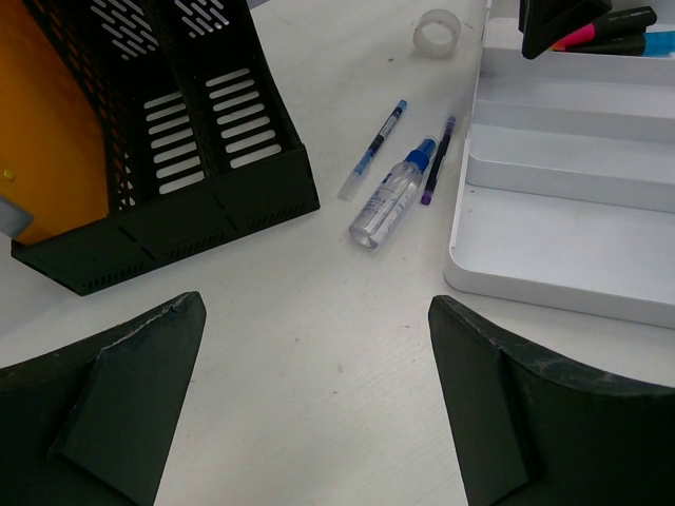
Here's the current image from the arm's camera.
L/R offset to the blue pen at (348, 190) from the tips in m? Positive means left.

-0.023

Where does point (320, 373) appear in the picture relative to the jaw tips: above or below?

below

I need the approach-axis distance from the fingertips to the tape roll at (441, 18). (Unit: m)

0.413

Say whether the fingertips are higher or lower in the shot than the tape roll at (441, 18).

lower

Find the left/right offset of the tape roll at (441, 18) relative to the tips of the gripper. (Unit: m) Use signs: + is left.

-0.126

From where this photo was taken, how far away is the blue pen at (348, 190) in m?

0.419

